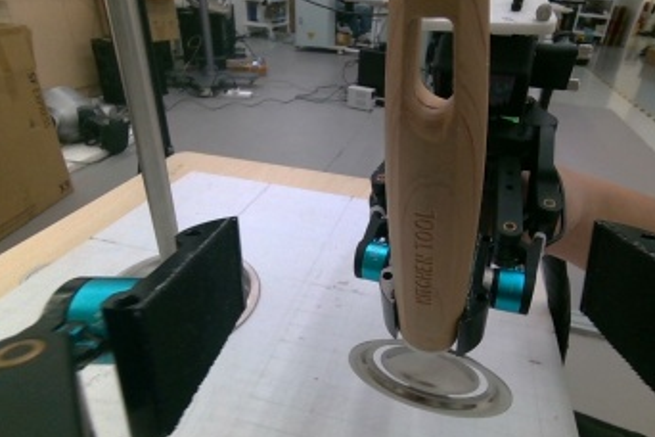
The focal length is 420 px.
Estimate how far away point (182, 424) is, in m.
0.29
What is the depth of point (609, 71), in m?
4.88
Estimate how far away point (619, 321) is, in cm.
8.8
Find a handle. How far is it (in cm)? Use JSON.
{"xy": [435, 127], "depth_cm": 9.6}
